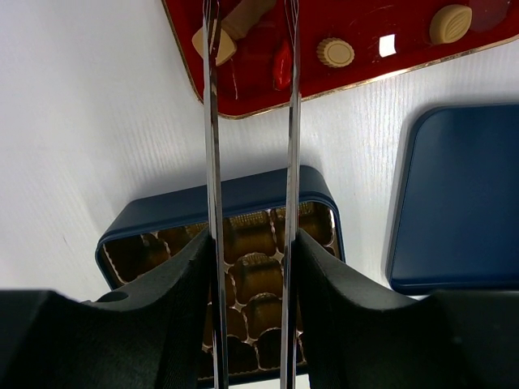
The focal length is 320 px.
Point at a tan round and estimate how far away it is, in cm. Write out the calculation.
Position in the image: (336, 53)
Edge pixels: (317, 53), (353, 53)
Span in the image = 353 - 317 = 36 px
Actual span ≈ 2.4 cm
Depth = focal length * actual span / span in the image = 320 * 2.4 / 36 = 21.3 cm
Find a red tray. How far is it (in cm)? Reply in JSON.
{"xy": [247, 93], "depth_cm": 23.8}
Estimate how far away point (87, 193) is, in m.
0.276
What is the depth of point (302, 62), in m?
0.229
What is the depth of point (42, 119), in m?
0.248
